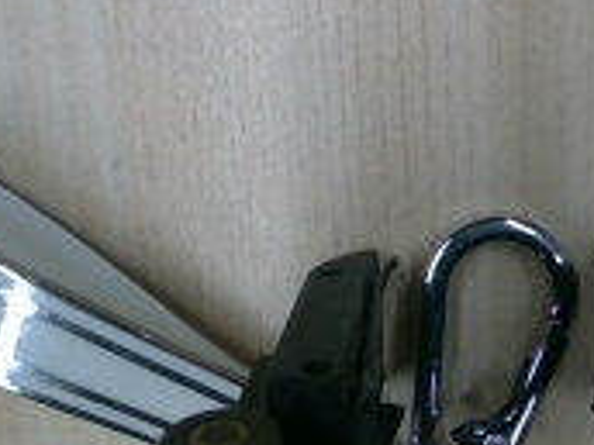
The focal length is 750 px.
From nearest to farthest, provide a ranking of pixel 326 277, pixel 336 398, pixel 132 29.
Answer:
1. pixel 336 398
2. pixel 326 277
3. pixel 132 29

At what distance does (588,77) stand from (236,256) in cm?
5.6

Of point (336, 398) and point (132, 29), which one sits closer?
point (336, 398)

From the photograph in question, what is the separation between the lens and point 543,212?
0.10m

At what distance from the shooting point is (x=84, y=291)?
105 mm

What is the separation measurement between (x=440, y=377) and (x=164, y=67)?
0.193 ft

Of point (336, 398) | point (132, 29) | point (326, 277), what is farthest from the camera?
point (132, 29)

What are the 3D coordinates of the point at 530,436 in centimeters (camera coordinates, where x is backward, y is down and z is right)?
(-10.9, 3.3, 3.6)

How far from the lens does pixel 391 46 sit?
10.3 cm

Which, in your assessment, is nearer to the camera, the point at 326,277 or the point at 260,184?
the point at 326,277

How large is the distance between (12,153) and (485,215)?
2.69 inches

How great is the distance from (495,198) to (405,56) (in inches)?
0.92

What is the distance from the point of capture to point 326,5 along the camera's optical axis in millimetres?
104

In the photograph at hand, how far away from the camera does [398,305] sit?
0.360 ft

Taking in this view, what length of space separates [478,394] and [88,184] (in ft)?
0.21

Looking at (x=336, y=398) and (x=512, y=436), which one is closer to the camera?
(x=336, y=398)

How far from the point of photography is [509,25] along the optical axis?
9.9 centimetres

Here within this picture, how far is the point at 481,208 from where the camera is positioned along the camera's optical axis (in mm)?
105

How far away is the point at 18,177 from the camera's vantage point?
11.7 centimetres

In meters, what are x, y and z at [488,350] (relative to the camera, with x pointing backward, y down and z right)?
(-0.108, 0.019, 0.029)

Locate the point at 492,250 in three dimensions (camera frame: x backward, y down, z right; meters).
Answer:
(-0.105, 0.004, 0.028)

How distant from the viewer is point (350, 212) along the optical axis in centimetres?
10.9

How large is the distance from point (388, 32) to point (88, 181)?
4.8 centimetres
